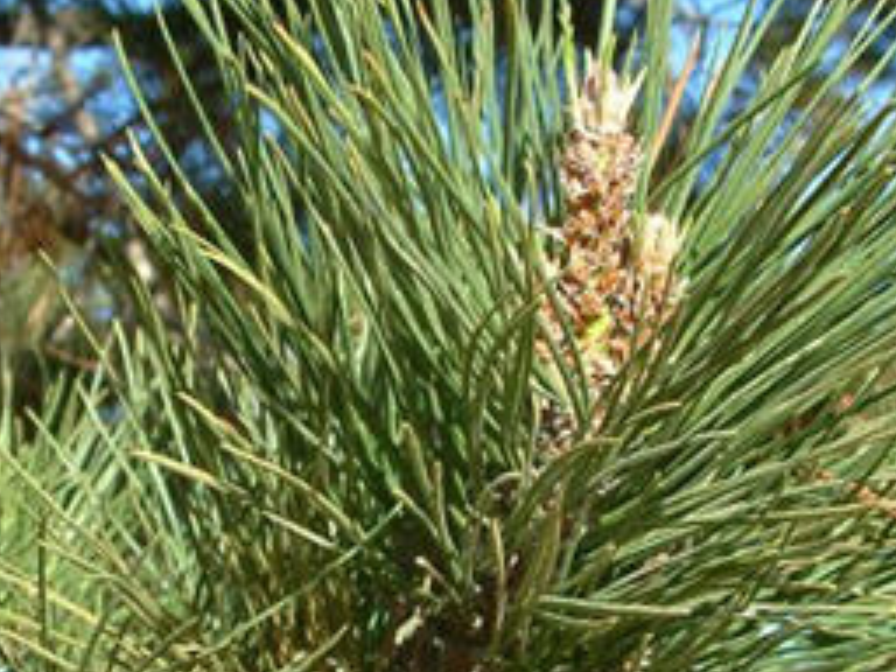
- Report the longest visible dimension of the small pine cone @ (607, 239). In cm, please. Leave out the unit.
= 6.5
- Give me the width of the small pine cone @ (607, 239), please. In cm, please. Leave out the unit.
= 2.2
